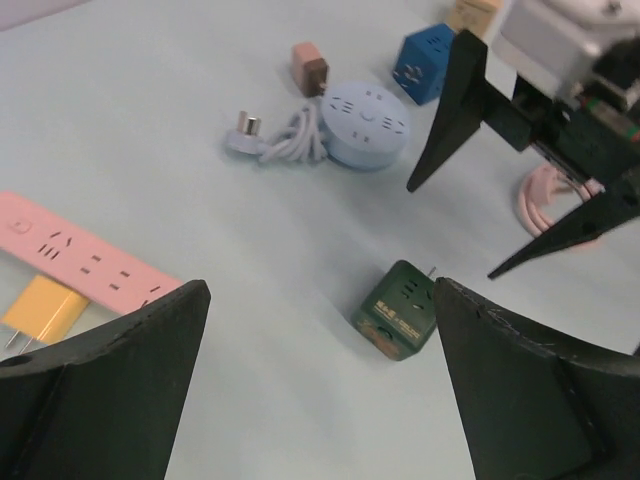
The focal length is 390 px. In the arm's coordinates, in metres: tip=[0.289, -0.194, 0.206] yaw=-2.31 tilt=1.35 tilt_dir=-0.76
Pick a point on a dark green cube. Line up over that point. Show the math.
Dark green cube: pixel (396, 315)
Where the gripper would land: (292, 363)
Offset right in the image ≈ 0.075 m
Offset up in the image ≈ 0.028 m
Image right, in the arm's axes = (cos(yaw), sin(yaw)) = (cos(-2.31), sin(-2.31)) = (-0.674, -0.739)
Image up, in the arm's axes = (-sin(yaw), cos(yaw)) = (0.739, -0.674)
Move = offset right · image right + offset up · image up = 0.075 · (-0.674, -0.739) + 0.028 · (0.739, -0.674) = (-0.030, -0.074) m
Target = tip + move = (0.289, -0.194) + (-0.030, -0.074) = (0.259, -0.268) m
Length of the move = √((-0.030)² + (-0.074)²) = 0.080 m
Lined up before the move (within 0.02 m)? 0.080 ≥ 0.02, so no
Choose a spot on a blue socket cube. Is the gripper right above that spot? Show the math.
Blue socket cube: pixel (423, 57)
Where the gripper would land: (292, 363)
Offset right in the image ≈ 0.131 m
Offset up in the image ≈ 0.317 m
Image right, in the arm's axes = (cos(yaw), sin(yaw)) = (cos(-2.31), sin(-2.31)) = (-0.674, -0.739)
Image up, in the arm's axes = (-sin(yaw), cos(yaw)) = (0.739, -0.674)
Move = offset right · image right + offset up · image up = 0.131 · (-0.674, -0.739) + 0.317 · (0.739, -0.674) = (0.146, -0.310) m
Target = tip + move = (0.289, -0.194) + (0.146, -0.310) = (0.435, -0.504) m
Length of the move = √(0.146² + (-0.310)²) = 0.343 m
Lined up (within 0.02 m)? 0.343 ≥ 0.02, so no
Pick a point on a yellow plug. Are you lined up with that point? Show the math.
Yellow plug: pixel (47, 309)
Where the gripper would land: (292, 363)
Offset right in the image ≈ -0.190 m
Offset up in the image ≈ 0.031 m
Image right, in the arm's axes = (cos(yaw), sin(yaw)) = (cos(-2.31), sin(-2.31)) = (-0.674, -0.739)
Image up, in the arm's axes = (-sin(yaw), cos(yaw)) = (0.739, -0.674)
Move = offset right · image right + offset up · image up = -0.190 · (-0.674, -0.739) + 0.031 · (0.739, -0.674) = (0.151, 0.120) m
Target = tip + move = (0.289, -0.194) + (0.151, 0.120) = (0.440, -0.074) m
Length of the move = √(0.151² + 0.120²) = 0.193 m
Lined up (within 0.02 m)? 0.193 ≥ 0.02, so no
